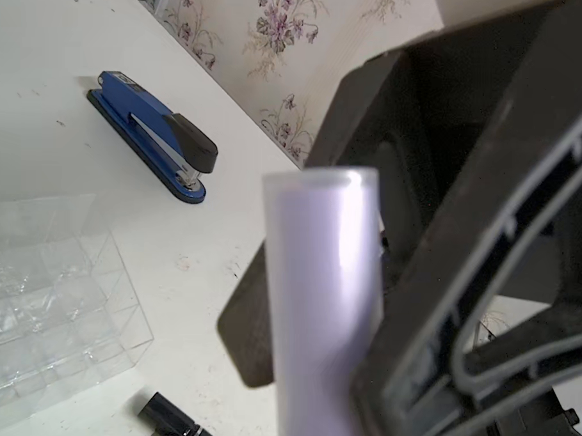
<question>Is the lilac tube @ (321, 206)'s center x pixel coordinate less than the blue stapler's?</question>
<answer>no</answer>
<question>If you swept your gaze across the photo from one side edge to the other, which edge, right or left, should you start from to reach the blue stapler as early as possible?</question>
<answer>left</answer>
